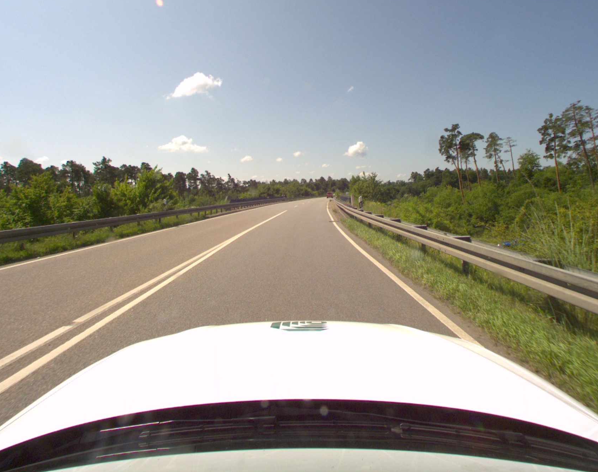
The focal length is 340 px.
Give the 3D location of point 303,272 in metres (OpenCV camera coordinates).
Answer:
(0.08, 0.69, 6.88)

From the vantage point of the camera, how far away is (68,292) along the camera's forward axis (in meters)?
5.62

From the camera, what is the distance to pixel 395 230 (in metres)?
8.83

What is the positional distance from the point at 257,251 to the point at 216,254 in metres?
1.05

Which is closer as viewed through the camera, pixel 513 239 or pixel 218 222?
pixel 513 239

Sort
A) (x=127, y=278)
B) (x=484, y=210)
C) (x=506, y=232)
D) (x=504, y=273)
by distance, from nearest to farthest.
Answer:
(x=504, y=273)
(x=127, y=278)
(x=506, y=232)
(x=484, y=210)

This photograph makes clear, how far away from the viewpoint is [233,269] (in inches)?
277

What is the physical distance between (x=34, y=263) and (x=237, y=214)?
17.3m

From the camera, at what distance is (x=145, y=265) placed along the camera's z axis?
7632 millimetres

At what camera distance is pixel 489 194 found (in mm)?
65549

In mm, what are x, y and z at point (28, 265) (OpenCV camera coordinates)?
(-6211, 650, 7909)

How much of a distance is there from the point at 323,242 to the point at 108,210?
16.8m

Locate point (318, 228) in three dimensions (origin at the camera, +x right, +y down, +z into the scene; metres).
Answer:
(0.79, -0.34, 14.74)

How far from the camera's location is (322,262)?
25.2 ft

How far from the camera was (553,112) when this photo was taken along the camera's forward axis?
233ft

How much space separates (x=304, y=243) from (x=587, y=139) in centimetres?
7660

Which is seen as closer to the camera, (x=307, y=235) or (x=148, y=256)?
(x=148, y=256)

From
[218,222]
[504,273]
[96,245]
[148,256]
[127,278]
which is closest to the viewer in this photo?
[504,273]

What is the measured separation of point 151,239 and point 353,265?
797 cm

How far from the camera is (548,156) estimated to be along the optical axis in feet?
242

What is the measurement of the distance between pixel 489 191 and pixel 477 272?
73.9 metres

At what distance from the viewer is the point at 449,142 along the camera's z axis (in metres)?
76.0

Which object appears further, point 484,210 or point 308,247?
point 484,210
